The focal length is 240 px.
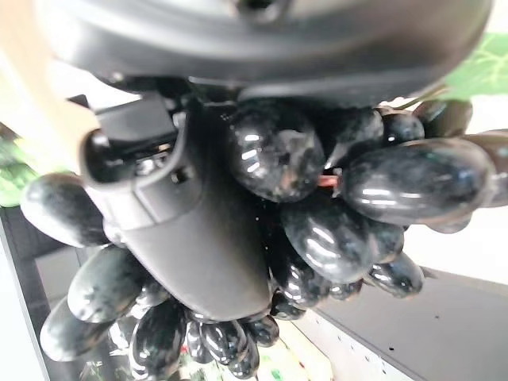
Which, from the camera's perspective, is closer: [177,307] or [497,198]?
[497,198]

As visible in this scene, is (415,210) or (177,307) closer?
(415,210)

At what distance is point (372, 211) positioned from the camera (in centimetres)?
7.0

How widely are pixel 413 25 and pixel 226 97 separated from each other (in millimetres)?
42

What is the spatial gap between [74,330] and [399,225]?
0.361ft

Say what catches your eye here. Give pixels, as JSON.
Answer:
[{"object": "shiny black grapes", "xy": [329, 234]}]

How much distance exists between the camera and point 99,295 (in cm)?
7.8

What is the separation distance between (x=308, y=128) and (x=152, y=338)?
0.09 meters

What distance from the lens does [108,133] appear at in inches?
2.34

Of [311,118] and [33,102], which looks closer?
[311,118]

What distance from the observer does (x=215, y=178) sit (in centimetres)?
6.6

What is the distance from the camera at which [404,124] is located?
0.08 meters

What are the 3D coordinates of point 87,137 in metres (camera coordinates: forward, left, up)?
(0.064, 0.044, 0.015)

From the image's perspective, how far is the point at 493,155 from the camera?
0.238 ft

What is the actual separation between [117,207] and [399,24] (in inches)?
2.90

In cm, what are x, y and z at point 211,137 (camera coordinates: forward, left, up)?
(6.5, 1.1, 1.6)

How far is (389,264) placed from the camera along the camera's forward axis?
9.1cm

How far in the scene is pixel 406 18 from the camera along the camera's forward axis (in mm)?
46
